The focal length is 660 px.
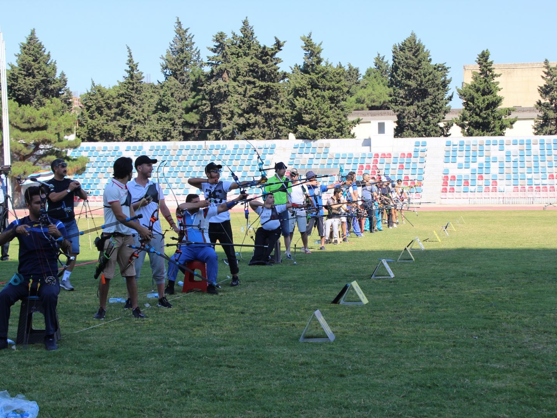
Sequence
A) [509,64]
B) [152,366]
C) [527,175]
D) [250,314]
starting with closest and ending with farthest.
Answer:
[152,366], [250,314], [527,175], [509,64]

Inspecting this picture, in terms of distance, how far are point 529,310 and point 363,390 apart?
3681mm

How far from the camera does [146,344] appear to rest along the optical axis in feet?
21.1

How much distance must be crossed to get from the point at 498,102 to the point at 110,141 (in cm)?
3286

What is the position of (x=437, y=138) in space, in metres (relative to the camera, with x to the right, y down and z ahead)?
(10.40, -4.62, 43.27)

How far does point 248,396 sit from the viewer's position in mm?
4812

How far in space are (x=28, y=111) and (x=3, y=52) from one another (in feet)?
42.4

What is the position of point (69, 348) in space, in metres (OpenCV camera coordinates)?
(-2.00, 1.33, 6.31)

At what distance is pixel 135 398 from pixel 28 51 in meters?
51.2

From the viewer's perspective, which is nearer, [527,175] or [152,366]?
[152,366]

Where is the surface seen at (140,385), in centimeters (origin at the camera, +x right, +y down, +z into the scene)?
(-107, 137, 511)

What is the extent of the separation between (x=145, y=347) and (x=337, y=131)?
46650 mm

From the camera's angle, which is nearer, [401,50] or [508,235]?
[508,235]

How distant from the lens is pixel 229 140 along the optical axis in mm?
52803

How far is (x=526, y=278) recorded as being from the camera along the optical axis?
10259mm

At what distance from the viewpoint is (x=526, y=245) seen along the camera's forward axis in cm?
1547

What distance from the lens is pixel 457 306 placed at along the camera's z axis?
8.05 metres

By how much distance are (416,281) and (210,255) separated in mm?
3229

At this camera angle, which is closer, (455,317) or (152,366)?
(152,366)

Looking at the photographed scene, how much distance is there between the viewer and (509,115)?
52825 mm

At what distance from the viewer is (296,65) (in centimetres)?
5591

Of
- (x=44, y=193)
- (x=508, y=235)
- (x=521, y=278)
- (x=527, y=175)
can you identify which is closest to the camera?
(x=44, y=193)

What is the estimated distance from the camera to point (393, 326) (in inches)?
277
